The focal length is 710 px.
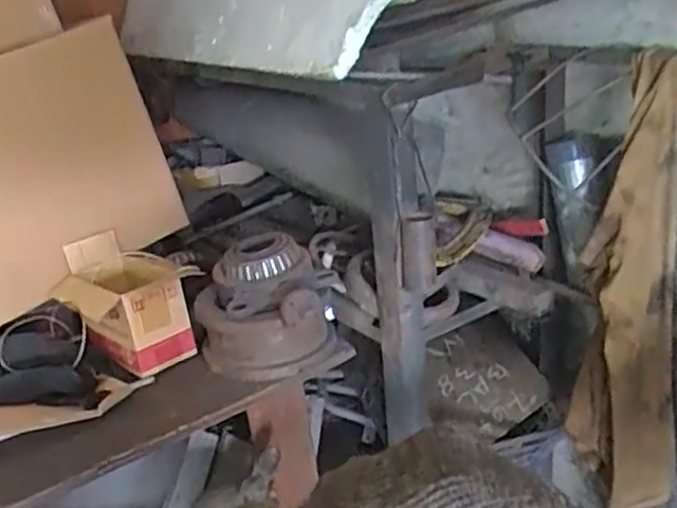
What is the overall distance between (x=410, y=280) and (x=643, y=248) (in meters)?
0.33

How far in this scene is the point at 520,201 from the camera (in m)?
1.43

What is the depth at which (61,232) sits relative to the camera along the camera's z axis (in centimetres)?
151.3

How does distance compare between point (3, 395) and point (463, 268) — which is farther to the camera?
point (463, 268)

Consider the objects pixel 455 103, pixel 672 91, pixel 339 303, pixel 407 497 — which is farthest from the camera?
pixel 455 103

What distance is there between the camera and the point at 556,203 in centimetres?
119.9

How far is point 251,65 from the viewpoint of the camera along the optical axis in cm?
131.2

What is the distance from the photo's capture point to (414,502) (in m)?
0.20

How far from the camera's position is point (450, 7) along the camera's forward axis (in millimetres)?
1039

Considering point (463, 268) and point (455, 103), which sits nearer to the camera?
point (463, 268)

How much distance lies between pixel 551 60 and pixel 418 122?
41.4 cm

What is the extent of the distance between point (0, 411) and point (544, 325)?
3.145ft

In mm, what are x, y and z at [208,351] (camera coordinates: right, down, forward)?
(-213, 161, 1161)

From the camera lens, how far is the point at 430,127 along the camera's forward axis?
1509 millimetres

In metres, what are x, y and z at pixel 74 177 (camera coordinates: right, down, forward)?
(-0.543, -0.158, 1.441)

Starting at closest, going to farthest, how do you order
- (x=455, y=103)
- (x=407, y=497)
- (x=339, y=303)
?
(x=407, y=497), (x=339, y=303), (x=455, y=103)

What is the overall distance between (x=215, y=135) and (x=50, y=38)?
0.76 meters

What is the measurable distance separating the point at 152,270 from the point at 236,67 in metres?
0.40

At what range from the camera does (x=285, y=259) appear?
115.2cm

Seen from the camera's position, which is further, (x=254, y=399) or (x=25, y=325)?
(x=25, y=325)

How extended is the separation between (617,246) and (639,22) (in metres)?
0.36

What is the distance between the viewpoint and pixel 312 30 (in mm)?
1139

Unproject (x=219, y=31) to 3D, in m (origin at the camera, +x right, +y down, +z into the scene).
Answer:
(-0.233, -0.435, 1.382)
